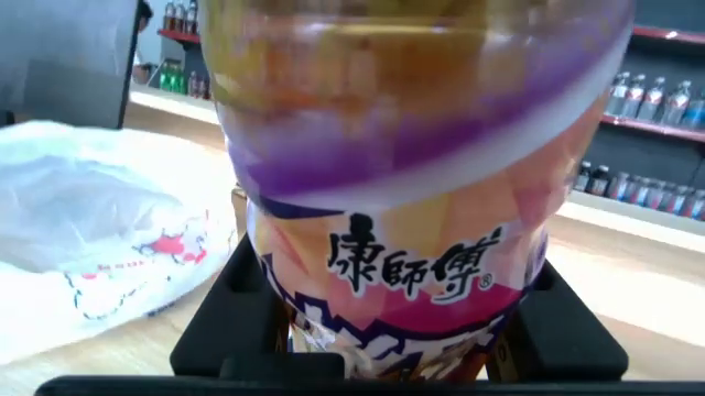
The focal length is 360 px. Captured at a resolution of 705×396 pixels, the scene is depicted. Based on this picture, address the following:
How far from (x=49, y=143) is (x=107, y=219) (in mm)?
124

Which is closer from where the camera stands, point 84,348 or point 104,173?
point 84,348

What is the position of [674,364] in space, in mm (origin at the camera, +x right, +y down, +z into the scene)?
(450, 231, 498)

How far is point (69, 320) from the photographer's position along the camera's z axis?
0.308m

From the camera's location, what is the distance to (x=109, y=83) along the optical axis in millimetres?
625

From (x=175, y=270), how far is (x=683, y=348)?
666mm

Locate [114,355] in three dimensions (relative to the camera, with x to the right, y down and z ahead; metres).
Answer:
(-0.207, 0.138, 0.313)

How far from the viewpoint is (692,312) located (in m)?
0.487

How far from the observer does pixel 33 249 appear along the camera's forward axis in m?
0.420

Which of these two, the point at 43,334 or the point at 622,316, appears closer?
the point at 43,334

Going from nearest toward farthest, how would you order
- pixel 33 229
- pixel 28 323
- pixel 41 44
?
pixel 28 323 → pixel 33 229 → pixel 41 44

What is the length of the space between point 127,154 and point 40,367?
27.6 centimetres

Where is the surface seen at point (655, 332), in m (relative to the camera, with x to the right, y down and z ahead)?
(0.427, 0.188, 0.499)

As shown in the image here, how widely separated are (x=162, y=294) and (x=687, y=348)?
676 mm

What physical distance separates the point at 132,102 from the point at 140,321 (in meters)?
0.450

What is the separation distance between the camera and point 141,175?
0.482m

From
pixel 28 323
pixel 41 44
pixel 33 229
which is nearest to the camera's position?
pixel 28 323

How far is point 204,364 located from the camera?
0.068 meters

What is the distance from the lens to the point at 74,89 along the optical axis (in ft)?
2.052

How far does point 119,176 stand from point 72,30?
355 mm

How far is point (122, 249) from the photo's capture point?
1.550 feet

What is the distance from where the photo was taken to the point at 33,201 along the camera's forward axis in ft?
1.481
